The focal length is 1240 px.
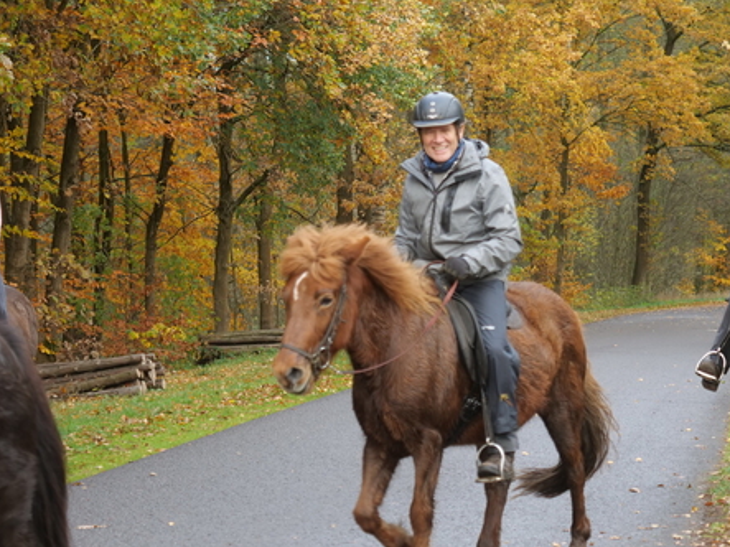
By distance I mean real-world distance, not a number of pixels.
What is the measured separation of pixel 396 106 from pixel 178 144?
763 centimetres

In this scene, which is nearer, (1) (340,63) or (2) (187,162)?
(1) (340,63)

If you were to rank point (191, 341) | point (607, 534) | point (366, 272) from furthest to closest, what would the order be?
point (191, 341) > point (607, 534) > point (366, 272)

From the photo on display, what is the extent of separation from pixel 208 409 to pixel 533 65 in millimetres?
18101

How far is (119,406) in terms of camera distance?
17330 mm

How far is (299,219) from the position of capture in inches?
1529

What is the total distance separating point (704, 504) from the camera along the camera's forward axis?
30.4ft

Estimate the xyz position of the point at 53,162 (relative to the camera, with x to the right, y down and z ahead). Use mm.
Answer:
(-6664, -2378, 26832)

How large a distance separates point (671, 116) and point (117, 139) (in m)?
16.9

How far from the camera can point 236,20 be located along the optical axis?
21644 millimetres

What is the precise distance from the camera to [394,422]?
665 cm

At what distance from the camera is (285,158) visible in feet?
90.3

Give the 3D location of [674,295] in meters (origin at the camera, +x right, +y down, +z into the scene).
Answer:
(12.11, 0.87, 48.27)

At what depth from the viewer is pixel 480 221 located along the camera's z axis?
716 centimetres

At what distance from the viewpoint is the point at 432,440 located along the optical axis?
6742 millimetres

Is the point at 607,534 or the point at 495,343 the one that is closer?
the point at 495,343

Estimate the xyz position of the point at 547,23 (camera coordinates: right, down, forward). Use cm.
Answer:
(484, -661, 3294)

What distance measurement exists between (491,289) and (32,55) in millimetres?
14582

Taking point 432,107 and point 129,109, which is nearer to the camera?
point 432,107

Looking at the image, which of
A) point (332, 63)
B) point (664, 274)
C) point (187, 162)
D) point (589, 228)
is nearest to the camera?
point (332, 63)

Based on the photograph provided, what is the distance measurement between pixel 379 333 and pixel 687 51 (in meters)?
38.9

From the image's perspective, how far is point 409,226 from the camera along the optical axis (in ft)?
24.4

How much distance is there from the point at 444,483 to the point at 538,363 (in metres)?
2.87
